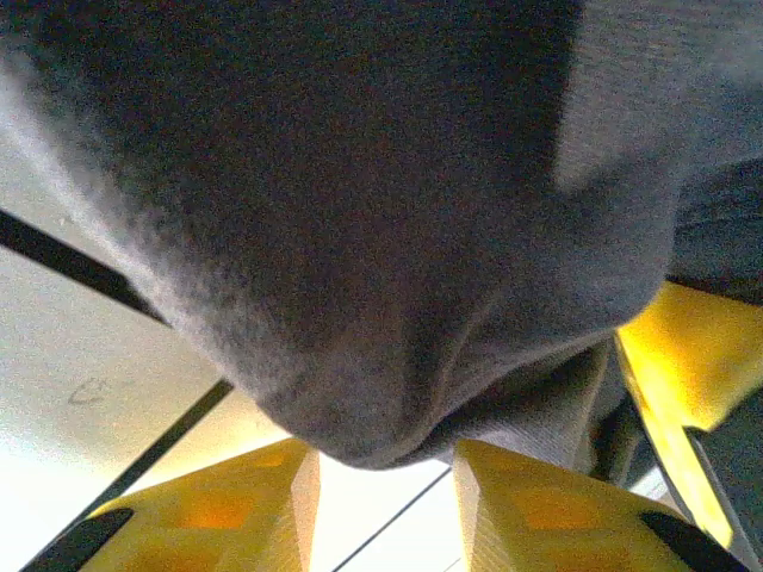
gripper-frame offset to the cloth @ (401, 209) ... Right by 2 millimeters; up by 51 millimeters; forward by 3 millimeters.
